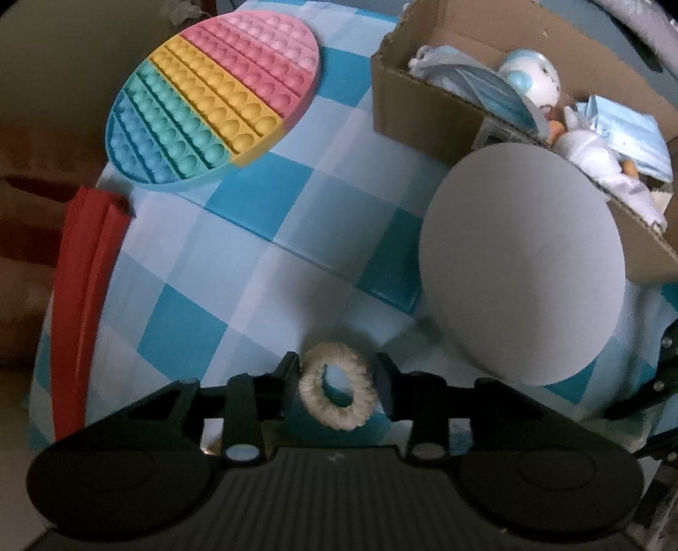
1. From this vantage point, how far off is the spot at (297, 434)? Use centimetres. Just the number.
16.6
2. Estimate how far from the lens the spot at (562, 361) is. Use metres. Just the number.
0.094
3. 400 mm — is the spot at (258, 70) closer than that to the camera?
yes
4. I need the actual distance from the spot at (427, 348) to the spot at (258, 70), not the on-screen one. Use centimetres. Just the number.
22.2
